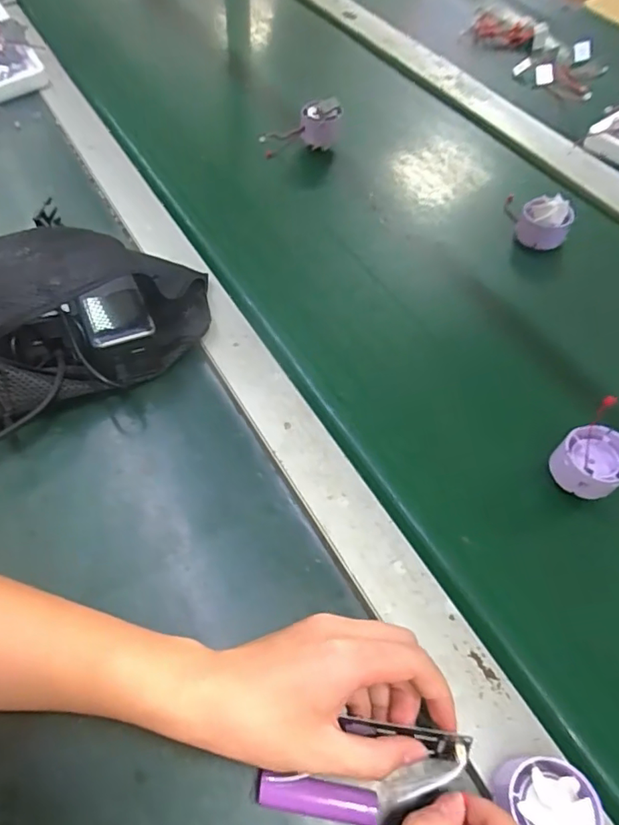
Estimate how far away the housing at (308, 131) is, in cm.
62.3
